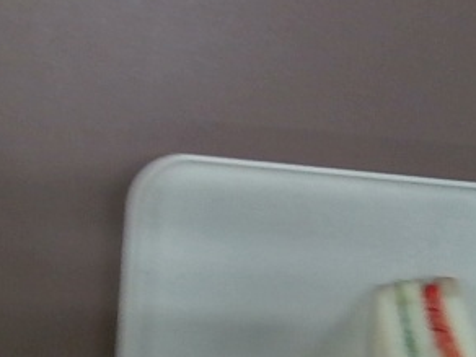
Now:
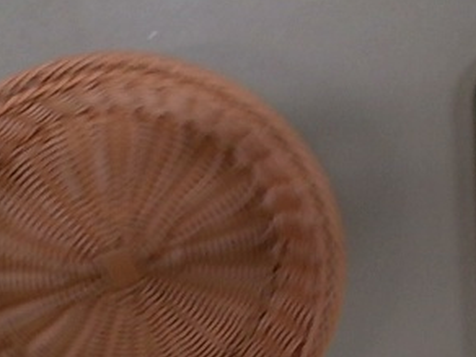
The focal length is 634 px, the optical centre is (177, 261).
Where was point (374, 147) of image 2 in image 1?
[13, 221]
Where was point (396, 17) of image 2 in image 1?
[55, 86]
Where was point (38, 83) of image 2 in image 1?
out of view
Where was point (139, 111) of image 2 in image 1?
out of view
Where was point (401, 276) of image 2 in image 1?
out of view
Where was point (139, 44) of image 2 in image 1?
out of view
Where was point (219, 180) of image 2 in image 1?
out of view
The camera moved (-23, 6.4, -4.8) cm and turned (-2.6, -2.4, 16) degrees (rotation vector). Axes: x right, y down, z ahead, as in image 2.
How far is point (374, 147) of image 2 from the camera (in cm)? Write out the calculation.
Same point in image 1: (13, 221)
Lens distortion: small
With the camera's turn undone = (13, 221) rotated by (2.6, 2.4, -16) degrees = (32, 236)
Parallax in x = 32 - 374 = -342 px
Pixels from centre = 32 - 177 = -145 px
Depth = (focal length * move right - pixels from centre * move ahead) / parallax = (634 * (-23) - (-145) * (-4.8)) / (-342) = (-14582 - 696) / (-342) = -15278 / (-342) = 44.7 cm
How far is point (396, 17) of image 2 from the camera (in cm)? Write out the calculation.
Same point in image 1: (55, 86)
Lens distortion: small
With the camera's turn undone = (55, 86) rotated by (2.6, 2.4, -16) degrees = (33, 94)
Parallax in x = 33 - 396 = -363 px
Pixels from centre = 33 - 177 = -144 px
Depth = (focal length * move right - pixels from centre * move ahead) / parallax = (634 * (-23) - (-144) * (-4.8)) / (-363) = (-14582 - 691.2) / (-363) = -15273.2 / (-363) = 42.1 cm
